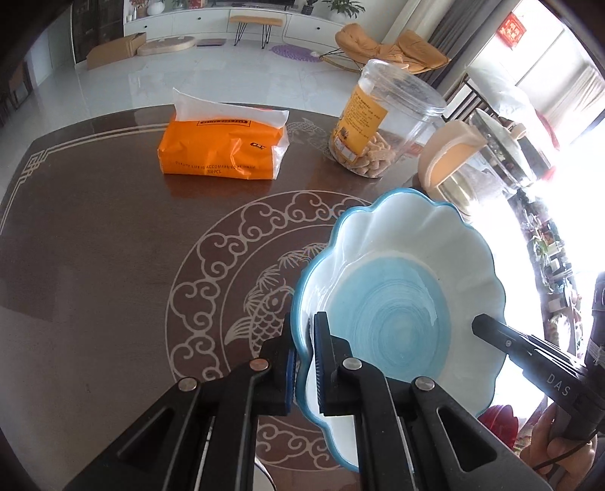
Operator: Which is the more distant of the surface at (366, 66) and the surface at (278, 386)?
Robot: It would be the surface at (366, 66).
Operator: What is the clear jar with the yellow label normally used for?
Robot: Storing food or snacks
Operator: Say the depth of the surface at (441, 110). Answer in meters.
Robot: I'd estimate 0.212 metres.
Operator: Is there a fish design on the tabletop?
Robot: Yes, the tabletop has a fish design on it.
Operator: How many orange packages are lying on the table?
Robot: There is one orange package on the table.
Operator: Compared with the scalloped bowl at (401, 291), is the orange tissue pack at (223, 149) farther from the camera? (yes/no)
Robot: Yes
